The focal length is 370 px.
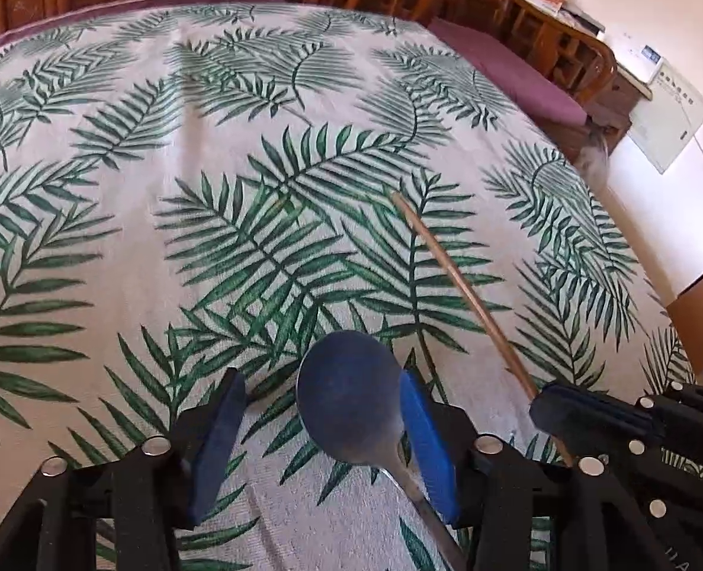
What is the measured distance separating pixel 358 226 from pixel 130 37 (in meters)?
0.325

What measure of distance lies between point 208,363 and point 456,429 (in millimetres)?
90

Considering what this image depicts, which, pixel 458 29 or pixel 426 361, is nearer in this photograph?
pixel 426 361

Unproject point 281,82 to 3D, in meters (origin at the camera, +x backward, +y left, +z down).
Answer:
(-0.246, 0.052, -0.157)

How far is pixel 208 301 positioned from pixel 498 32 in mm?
1454

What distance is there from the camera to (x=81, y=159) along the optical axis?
0.159m

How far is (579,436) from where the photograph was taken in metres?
0.113

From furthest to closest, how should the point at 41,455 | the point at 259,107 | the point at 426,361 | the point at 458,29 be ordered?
the point at 458,29 → the point at 259,107 → the point at 426,361 → the point at 41,455

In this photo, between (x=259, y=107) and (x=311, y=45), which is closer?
(x=259, y=107)

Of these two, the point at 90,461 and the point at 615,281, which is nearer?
the point at 90,461

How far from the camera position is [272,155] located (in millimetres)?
196

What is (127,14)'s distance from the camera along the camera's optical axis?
288 millimetres

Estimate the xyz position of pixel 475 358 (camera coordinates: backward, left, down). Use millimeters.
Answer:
(-159, -58, 33)

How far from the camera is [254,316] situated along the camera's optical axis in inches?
5.58

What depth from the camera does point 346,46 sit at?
1.060 ft

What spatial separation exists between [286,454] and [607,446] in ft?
0.392

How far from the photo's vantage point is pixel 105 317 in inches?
4.78

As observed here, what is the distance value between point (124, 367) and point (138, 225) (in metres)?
0.070

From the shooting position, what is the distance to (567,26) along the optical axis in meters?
0.792

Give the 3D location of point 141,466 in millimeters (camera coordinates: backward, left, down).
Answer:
(-64, 46, 41)

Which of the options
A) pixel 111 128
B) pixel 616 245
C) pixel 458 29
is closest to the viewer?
pixel 111 128

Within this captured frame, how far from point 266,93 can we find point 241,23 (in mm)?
174

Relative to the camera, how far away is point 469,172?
0.789ft
